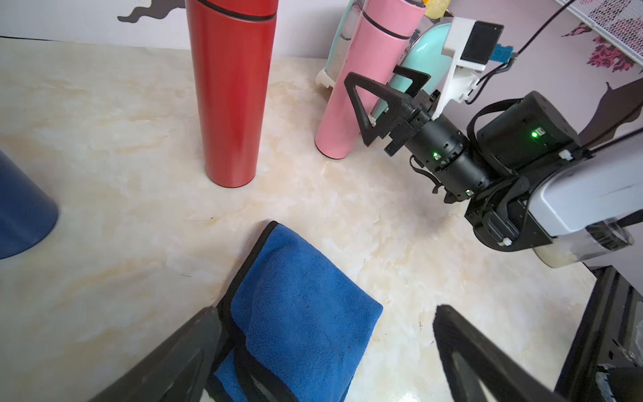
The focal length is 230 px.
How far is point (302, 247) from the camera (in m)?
0.25
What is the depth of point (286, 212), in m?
0.30
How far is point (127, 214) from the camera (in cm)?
23.8
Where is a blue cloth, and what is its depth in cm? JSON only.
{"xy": [304, 316], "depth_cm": 21.0}
